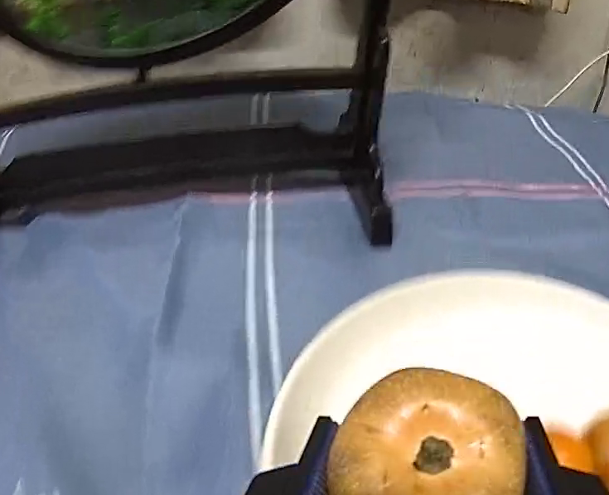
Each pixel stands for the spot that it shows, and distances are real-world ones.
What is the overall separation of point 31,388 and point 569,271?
0.369 metres

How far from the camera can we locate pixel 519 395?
0.250m

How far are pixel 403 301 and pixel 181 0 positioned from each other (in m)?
0.252

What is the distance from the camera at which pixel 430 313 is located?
0.277 meters

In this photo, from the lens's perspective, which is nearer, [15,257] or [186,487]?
[186,487]

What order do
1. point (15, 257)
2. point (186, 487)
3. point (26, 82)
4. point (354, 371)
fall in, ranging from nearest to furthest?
point (186, 487)
point (354, 371)
point (15, 257)
point (26, 82)

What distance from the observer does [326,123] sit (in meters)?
0.510

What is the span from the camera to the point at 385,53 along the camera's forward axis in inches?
13.77

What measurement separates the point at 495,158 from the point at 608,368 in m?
0.259

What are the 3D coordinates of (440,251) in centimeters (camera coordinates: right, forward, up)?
(9.8, 36.1, -0.2)

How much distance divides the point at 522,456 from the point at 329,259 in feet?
0.897

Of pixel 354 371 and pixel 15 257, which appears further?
pixel 15 257

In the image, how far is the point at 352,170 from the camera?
0.407 m

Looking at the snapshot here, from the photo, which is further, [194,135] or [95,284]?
[194,135]

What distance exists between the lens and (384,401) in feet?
0.332

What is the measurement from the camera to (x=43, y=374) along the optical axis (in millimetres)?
270

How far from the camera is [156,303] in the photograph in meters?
0.312

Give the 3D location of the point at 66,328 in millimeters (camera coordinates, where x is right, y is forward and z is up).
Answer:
(-154, 298, -46)

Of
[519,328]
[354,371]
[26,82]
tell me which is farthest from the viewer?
[26,82]

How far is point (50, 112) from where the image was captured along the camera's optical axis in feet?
1.124

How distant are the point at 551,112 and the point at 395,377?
0.558 meters

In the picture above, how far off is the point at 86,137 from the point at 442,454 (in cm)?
48.3

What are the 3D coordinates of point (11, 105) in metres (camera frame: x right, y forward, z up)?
(-0.234, 0.339, 0.112)
